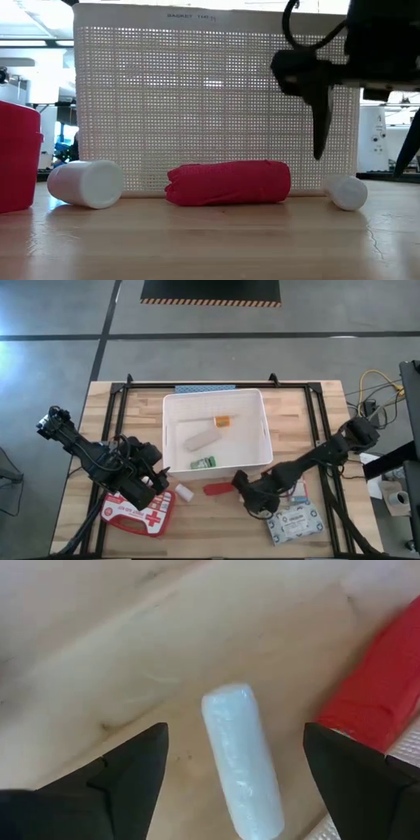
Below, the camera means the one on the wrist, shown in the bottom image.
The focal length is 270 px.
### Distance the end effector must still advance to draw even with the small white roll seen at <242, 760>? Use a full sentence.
The approach depth from the fingertips to the small white roll seen at <242, 760> is about 0.9 centimetres.

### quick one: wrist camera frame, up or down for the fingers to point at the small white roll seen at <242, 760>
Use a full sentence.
Pointing the TCP at the small white roll seen at <242, 760> means moving it in the image down.

